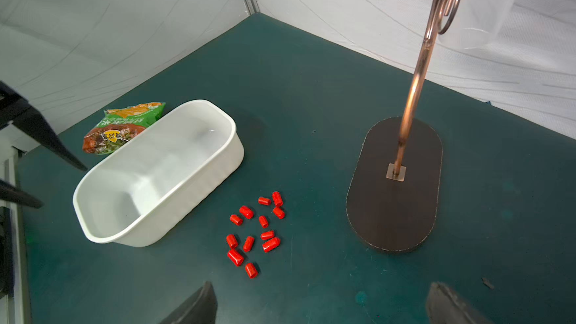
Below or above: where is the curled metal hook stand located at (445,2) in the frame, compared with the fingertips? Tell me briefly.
In the frame, the curled metal hook stand located at (445,2) is above the fingertips.
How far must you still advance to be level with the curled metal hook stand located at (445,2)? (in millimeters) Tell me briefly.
Roughly 150 millimetres.
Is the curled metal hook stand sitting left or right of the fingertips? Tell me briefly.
Right, that's it.
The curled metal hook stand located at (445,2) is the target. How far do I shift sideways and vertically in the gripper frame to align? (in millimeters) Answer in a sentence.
It's 98 millimetres right and 122 millimetres up.
